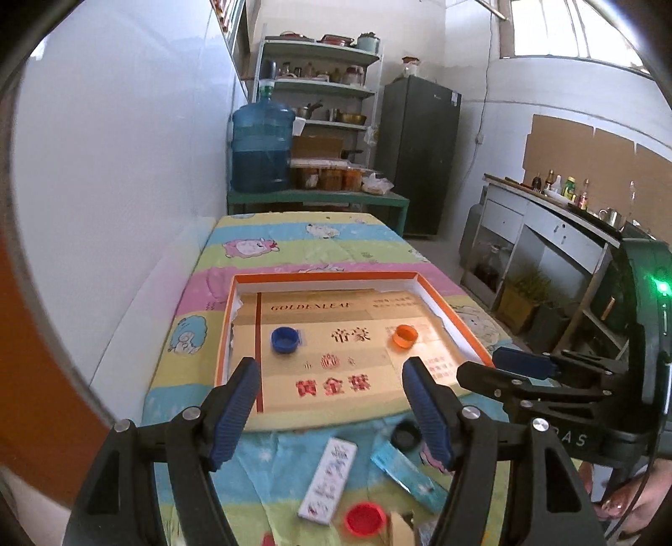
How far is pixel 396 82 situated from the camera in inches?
62.40

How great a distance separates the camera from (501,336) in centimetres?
34.6

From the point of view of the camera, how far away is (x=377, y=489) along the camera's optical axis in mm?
163

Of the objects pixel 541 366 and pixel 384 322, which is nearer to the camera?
pixel 541 366

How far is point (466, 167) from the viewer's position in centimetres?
193.4

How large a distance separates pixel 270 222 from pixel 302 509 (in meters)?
0.655

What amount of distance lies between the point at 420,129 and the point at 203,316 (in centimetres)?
214.4

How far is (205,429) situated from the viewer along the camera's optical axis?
0.066m

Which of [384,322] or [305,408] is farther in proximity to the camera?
[384,322]

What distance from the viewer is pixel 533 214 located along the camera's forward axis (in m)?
0.968

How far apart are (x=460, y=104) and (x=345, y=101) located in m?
1.040

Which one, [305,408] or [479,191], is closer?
[305,408]

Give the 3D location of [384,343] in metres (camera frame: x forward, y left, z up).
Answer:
(0.307, -0.063, -0.062)

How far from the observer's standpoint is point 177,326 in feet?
0.974

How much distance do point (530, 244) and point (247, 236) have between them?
1432 millimetres

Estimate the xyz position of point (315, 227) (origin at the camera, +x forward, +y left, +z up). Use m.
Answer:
(0.662, 0.044, 0.171)

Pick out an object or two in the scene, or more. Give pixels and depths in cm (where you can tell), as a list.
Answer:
- light blue flat packet (405, 475): 16.6 cm
- red plastic bottle cap (366, 519)

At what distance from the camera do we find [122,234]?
187mm
